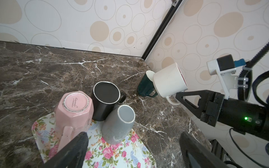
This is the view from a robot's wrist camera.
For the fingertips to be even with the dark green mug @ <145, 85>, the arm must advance 12.6 inches.
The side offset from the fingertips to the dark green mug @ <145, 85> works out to 2.4 inches right.
